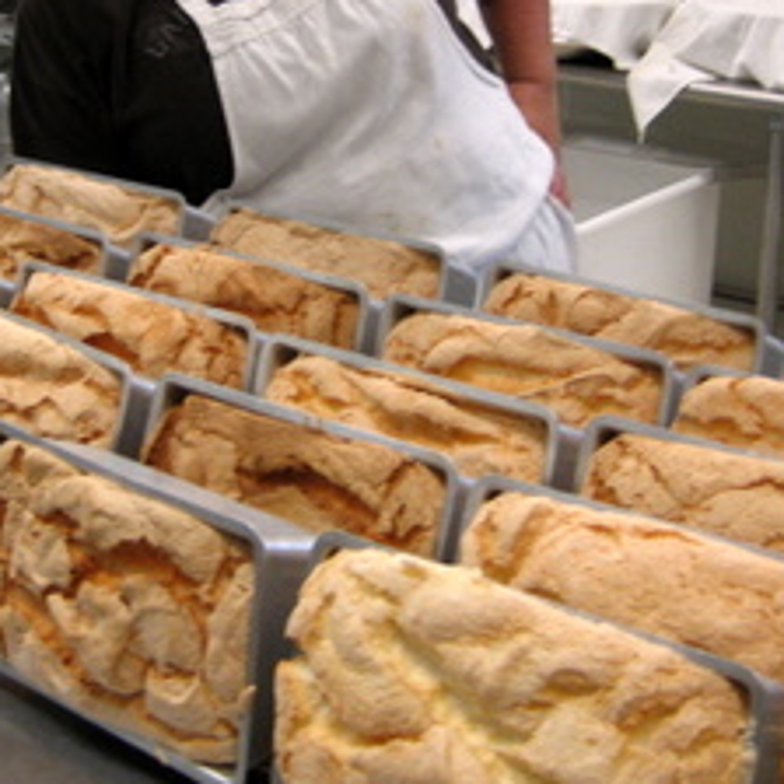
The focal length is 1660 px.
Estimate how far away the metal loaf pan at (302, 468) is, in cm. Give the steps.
Opposite edges: (150, 423), (455, 523)
Actual span ≈ 18.6 cm
Span in pixels = √((455 − 150)² + (523 − 423)²) = 321 px
Distance from the camera = focal length × actual span ÷ span in pixels = 1660 × 18.6 ÷ 321 = 96.2 cm
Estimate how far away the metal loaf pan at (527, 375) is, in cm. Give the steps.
Opposite edges: (390, 326), (666, 411)
Actual span ≈ 18.7 cm
Span in pixels = √((666 − 390)² + (411 − 326)²) = 289 px
Distance from the camera = focal length × actual span ÷ span in pixels = 1660 × 18.7 ÷ 289 = 107.4 cm
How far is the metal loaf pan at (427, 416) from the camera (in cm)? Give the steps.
Opposite edges: (269, 368), (554, 460)
Actual span ≈ 18.3 cm
Span in pixels = √((554 − 269)² + (460 − 368)²) = 299 px
Distance from the camera = focal length × actual span ÷ span in pixels = 1660 × 18.3 ÷ 299 = 101.6 cm
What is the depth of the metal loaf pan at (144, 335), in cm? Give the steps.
Opposite edges: (15, 294), (249, 369)
Actual span ≈ 17.3 cm
Span in pixels = √((249 − 15)² + (369 − 294)²) = 246 px
Distance from the camera = focal length × actual span ÷ span in pixels = 1660 × 17.3 ÷ 246 = 116.7 cm
